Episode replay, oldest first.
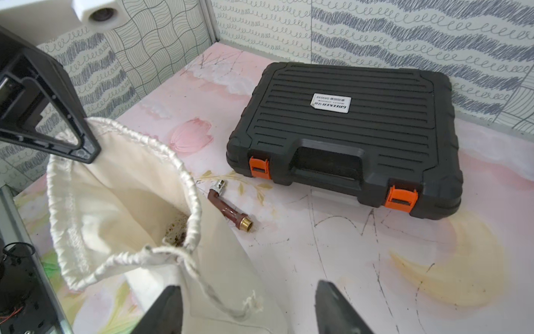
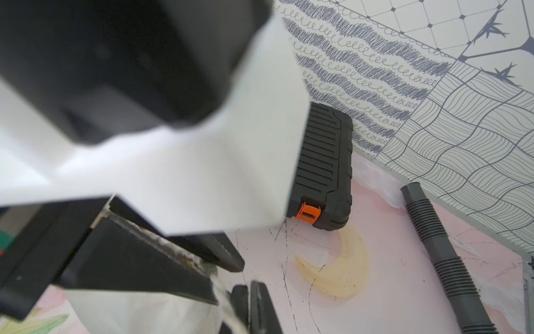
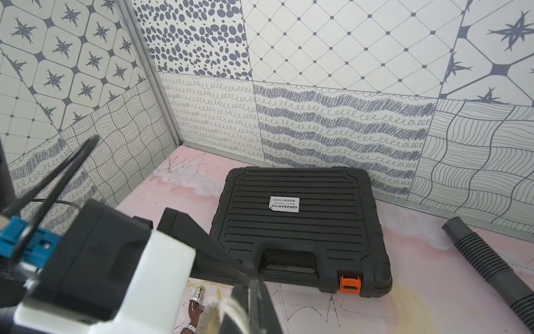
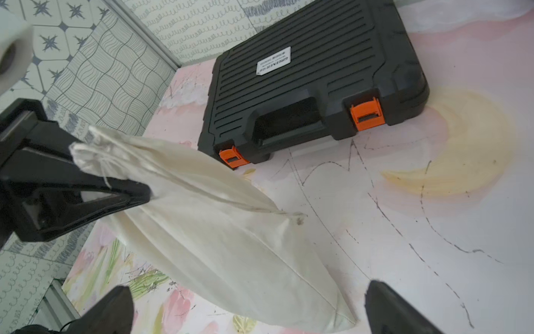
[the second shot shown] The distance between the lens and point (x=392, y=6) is 47 cm.
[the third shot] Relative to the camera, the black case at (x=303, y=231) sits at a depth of 55 cm.
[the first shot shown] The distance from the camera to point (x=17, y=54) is 16 cm.
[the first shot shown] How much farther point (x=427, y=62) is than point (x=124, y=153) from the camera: 34 cm.
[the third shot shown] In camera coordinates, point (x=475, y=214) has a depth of 63 cm.
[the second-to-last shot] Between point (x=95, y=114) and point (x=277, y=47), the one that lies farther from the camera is point (x=95, y=114).
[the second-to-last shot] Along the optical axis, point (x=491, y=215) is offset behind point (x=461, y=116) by 11 cm.
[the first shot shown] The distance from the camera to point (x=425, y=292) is 37 cm.
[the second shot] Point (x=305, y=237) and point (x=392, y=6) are 43 cm apart.
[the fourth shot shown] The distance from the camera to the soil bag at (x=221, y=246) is 20 cm.
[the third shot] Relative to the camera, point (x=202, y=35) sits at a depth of 65 cm.
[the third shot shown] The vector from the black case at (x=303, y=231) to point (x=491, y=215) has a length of 43 cm.
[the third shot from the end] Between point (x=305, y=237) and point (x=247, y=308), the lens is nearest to point (x=247, y=308).
